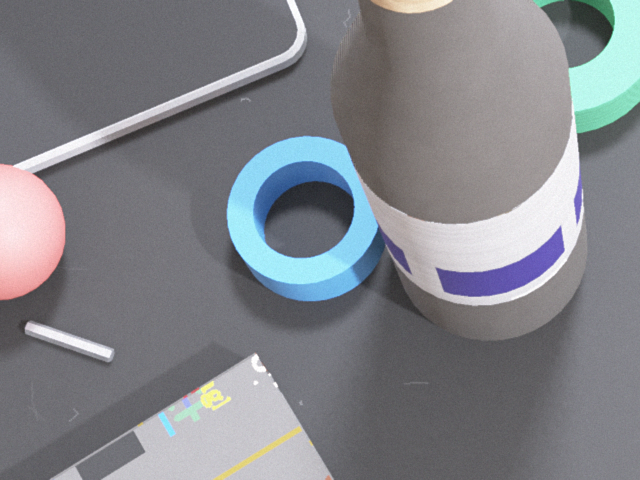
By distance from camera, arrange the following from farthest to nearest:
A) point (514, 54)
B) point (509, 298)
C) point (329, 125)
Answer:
point (329, 125) → point (509, 298) → point (514, 54)

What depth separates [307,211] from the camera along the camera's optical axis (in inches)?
25.87

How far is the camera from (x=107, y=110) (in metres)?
0.670

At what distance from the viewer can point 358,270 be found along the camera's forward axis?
63.7 cm

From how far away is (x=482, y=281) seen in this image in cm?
57.4

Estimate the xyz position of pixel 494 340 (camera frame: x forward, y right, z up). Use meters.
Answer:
(0.635, 0.054, -0.031)

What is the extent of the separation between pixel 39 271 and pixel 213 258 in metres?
0.056

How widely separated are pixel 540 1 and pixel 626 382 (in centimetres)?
12.8

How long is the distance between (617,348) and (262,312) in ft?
0.366

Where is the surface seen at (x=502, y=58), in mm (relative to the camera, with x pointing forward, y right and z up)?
(478, 42, 42)

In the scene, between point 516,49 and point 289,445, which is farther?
point 289,445

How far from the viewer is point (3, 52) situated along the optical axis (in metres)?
0.682

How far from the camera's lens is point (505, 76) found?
1.578 ft

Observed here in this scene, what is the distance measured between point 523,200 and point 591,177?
0.415ft

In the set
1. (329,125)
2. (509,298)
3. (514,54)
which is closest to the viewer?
(514,54)

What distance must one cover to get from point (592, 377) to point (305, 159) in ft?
0.365

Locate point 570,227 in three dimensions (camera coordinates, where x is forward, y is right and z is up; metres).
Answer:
(0.580, 0.071, 0.004)

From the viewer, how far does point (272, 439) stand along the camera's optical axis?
0.614 meters

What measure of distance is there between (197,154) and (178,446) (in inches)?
4.08

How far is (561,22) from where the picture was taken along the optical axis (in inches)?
26.12

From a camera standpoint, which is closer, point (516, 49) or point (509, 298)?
point (516, 49)

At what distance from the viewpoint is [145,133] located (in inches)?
26.55

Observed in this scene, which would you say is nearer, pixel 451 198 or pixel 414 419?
pixel 451 198
